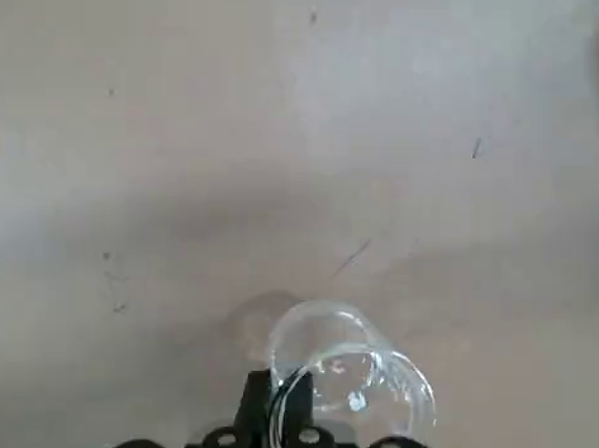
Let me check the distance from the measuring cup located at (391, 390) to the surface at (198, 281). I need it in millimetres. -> Straight line: 110 mm.
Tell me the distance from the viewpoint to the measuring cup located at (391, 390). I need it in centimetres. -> Depth: 23.3 cm.
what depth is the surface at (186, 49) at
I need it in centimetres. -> Close to 23.5 cm.
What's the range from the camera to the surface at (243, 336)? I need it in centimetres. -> Somewhere near 25.8 cm.
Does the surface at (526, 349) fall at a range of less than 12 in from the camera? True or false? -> True.
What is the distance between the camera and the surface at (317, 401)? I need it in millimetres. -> Around 227 mm.
